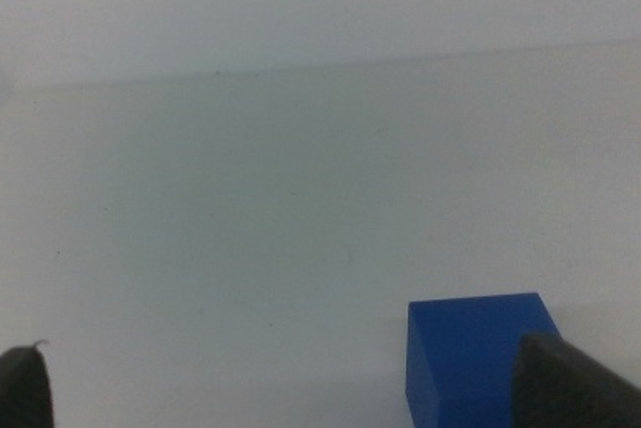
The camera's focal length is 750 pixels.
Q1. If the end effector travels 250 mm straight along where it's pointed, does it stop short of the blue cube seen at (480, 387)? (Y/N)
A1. N.

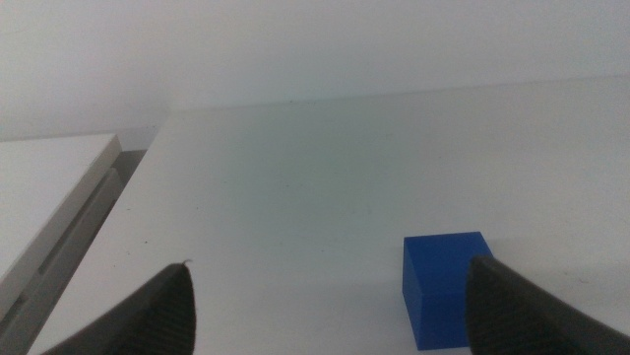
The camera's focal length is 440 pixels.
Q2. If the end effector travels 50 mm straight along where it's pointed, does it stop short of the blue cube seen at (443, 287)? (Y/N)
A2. Y.

